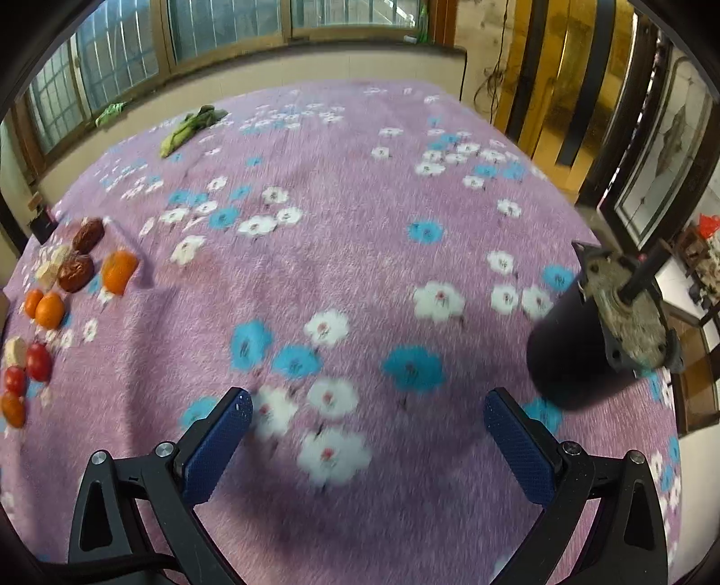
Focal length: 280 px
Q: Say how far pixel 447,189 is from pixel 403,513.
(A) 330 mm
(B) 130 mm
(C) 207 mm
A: C
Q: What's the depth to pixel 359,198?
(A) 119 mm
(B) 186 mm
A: B
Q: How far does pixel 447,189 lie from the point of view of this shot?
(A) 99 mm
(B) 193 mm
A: B
